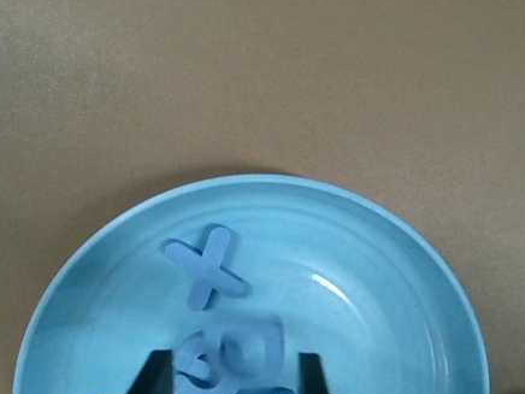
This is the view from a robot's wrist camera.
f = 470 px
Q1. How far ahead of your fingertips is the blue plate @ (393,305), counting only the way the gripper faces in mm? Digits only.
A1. 45

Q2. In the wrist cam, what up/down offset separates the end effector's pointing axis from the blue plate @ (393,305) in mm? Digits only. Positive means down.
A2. -17

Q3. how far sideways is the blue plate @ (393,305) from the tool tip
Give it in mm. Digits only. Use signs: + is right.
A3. 68

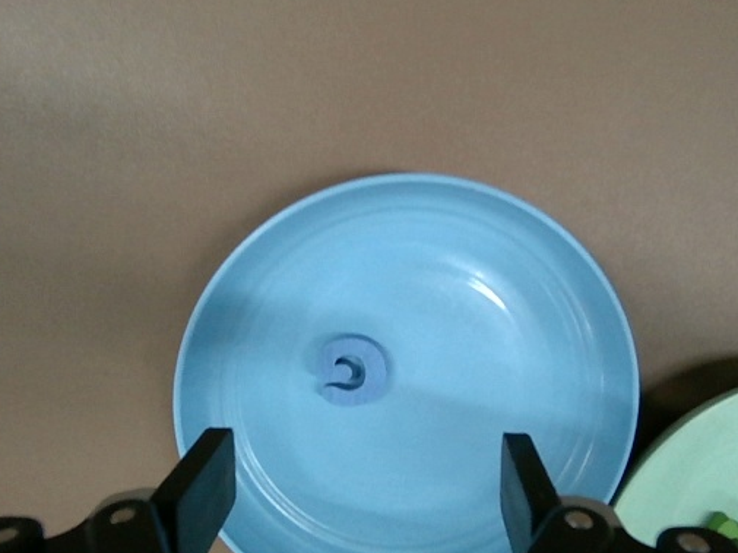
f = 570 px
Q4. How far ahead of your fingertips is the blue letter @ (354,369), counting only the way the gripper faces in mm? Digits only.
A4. 88

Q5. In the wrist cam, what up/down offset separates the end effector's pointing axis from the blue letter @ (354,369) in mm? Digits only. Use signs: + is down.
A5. -3

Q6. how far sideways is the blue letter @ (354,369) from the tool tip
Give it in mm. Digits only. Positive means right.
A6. -12

